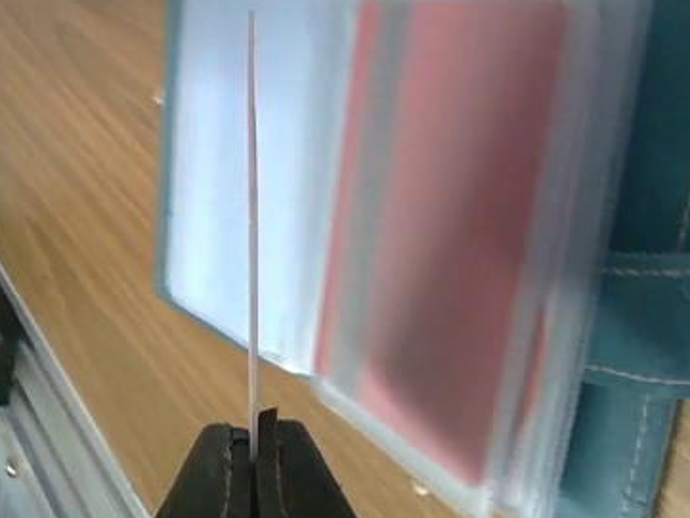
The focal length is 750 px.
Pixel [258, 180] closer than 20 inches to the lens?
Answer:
Yes
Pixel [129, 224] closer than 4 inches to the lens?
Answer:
No
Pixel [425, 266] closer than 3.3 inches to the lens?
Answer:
No
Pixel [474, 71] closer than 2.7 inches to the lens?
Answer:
No
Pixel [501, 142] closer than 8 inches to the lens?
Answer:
Yes
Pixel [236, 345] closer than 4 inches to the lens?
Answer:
No
